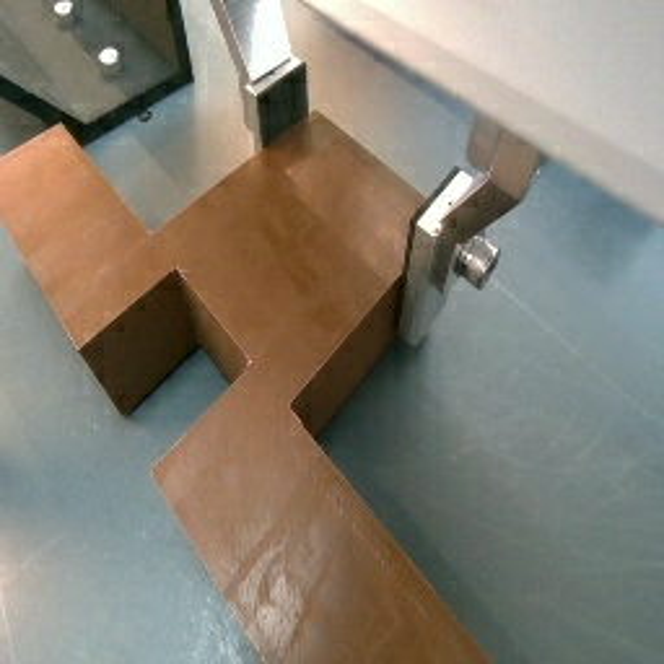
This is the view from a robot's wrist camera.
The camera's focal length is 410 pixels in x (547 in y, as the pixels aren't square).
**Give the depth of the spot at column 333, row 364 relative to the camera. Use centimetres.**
11.6

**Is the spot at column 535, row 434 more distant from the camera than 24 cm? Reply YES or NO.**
NO

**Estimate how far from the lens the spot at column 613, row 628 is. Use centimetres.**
10.7

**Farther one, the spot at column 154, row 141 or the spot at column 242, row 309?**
spot at column 154, row 141

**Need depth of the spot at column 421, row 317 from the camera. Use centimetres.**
13.3

